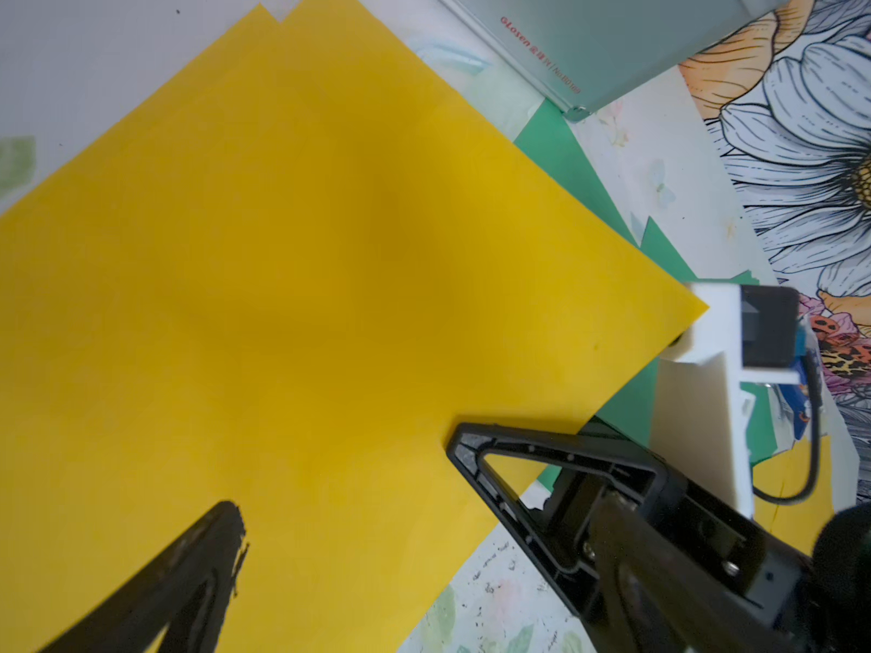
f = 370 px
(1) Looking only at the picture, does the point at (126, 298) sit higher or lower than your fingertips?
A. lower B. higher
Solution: B.
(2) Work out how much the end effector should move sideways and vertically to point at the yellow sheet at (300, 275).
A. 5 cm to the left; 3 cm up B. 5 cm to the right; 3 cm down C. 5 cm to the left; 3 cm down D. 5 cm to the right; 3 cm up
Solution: A.
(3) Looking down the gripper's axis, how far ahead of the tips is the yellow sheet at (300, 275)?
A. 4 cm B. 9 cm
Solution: B.
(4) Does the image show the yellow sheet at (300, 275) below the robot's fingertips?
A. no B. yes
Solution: A.
